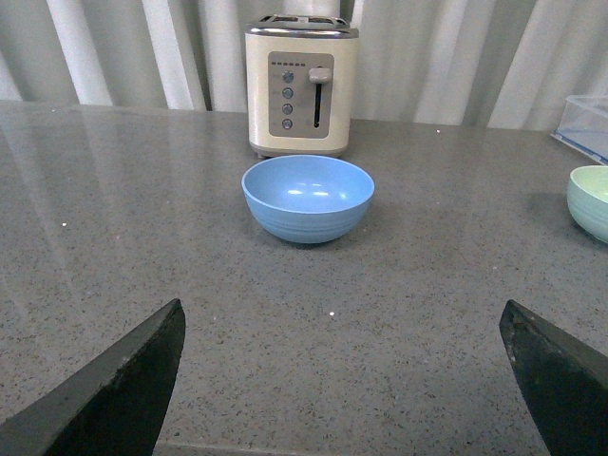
camera-to-pixel x=400, y=159 distance	613 millimeters
depth at pixel x=554, y=203	494 millimeters
less depth (pixel x=207, y=32 vs pixel x=38, y=337)	pixel x=38, y=337
depth reading for pixel x=237, y=274	351 millimeters
pixel x=24, y=39 depth from viewpoint	732 millimeters
pixel x=238, y=406 depth from viewpoint	236 millimeters
pixel x=38, y=337 ↔ pixel x=24, y=39 distance	729 millimeters
